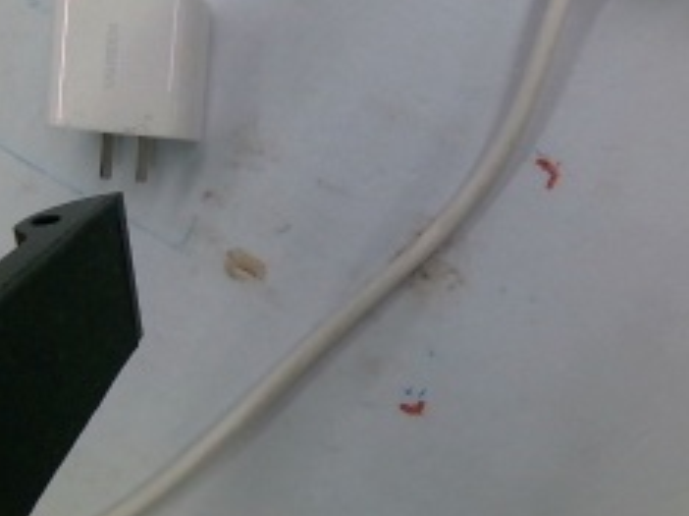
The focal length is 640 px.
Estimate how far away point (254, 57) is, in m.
0.228
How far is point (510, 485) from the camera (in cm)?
23.4
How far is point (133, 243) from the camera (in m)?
0.236
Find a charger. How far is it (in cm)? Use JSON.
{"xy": [128, 60], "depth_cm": 20.5}
